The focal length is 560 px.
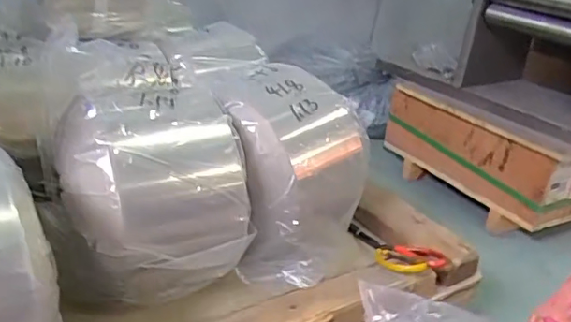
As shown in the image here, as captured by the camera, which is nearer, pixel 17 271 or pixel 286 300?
pixel 17 271

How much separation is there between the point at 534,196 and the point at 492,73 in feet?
1.32

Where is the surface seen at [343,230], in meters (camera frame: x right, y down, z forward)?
(0.084, 0.101, 0.820)

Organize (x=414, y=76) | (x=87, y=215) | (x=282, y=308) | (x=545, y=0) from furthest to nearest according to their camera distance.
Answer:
(x=414, y=76) > (x=545, y=0) > (x=282, y=308) > (x=87, y=215)

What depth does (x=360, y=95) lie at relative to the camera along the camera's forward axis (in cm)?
161.6

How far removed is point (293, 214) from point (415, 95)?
2.490 feet

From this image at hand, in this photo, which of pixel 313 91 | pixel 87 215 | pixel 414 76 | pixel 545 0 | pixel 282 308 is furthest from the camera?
pixel 414 76

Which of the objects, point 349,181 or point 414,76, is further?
point 414,76

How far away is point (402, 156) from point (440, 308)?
854 mm

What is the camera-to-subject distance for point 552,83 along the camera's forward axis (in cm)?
143.2

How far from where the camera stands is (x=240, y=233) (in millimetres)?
673

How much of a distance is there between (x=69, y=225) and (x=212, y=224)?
0.515 ft

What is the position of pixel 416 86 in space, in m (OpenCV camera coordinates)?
(0.314, -0.179, 1.354)

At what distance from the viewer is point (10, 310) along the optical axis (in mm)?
447

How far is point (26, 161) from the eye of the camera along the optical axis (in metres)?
0.78

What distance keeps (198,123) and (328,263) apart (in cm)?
24.4

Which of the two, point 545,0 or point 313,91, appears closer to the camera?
point 313,91

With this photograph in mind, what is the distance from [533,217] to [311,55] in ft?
2.83

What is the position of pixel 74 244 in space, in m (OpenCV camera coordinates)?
(-0.231, 0.092, 0.616)

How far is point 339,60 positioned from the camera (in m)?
1.80

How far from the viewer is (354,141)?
0.83m

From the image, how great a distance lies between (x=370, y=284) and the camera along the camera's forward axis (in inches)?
26.93

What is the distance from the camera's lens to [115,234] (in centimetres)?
58.4
